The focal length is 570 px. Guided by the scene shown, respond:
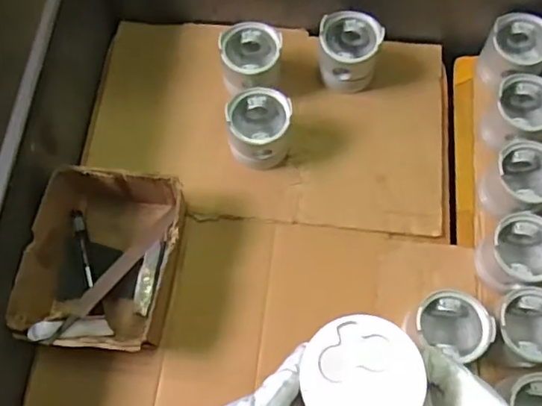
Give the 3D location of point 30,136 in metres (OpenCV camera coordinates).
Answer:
(-0.283, -0.079, 0.677)

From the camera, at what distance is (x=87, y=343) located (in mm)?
647

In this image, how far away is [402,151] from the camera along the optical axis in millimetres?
813

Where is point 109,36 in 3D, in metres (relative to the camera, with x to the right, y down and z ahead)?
(-0.250, -0.257, 0.888)

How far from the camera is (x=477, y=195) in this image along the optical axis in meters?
0.791

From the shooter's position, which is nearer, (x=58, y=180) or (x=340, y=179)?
(x=58, y=180)

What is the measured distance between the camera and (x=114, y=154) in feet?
2.659

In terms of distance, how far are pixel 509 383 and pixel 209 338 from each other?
35.4 centimetres

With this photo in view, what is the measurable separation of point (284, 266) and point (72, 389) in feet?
1.014

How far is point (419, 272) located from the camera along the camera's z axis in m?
0.750

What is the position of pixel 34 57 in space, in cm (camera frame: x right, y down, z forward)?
(-28.4, -17.5, 69.0)

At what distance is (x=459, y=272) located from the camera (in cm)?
74.8

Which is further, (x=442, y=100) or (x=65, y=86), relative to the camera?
(x=442, y=100)

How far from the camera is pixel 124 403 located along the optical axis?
68.5 centimetres

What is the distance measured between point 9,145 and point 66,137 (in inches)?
5.19

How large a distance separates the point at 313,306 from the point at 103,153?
36.3 centimetres

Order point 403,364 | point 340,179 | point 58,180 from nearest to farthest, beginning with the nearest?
1. point 403,364
2. point 58,180
3. point 340,179

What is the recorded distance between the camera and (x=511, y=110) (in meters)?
0.793

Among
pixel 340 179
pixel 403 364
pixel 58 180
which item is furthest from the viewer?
pixel 340 179

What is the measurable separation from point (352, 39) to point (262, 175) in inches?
9.38

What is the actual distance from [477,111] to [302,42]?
0.900 feet

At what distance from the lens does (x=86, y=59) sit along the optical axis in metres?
0.831
